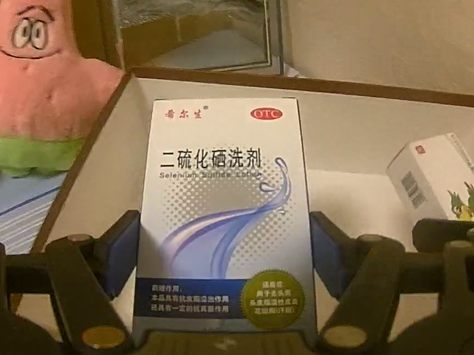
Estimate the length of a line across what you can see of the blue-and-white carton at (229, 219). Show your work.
Actual span ≈ 5.9 cm
Opposite edges: (141, 219), (309, 220)
Span in pixels = √((309 − 141)² + (220 − 219)²) = 168 px
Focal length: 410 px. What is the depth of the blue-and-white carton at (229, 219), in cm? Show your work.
Depth = focal length × actual span / span in pixels = 410 × 5.9 / 168 = 14.4 cm
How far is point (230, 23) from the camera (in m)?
0.487
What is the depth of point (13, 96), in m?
0.342
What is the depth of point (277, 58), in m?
0.510
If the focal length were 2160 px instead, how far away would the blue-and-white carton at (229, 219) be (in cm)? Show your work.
Depth = focal length × actual span / span in pixels = 2160 × 5.9 / 168 = 75.9 cm
